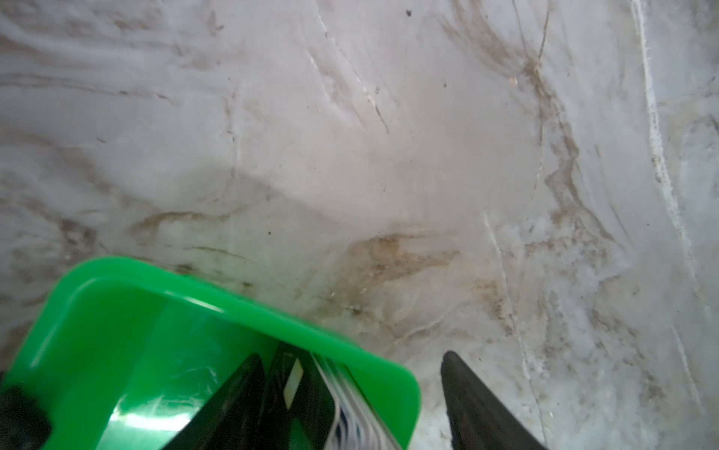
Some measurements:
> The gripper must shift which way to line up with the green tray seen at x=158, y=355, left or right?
Left
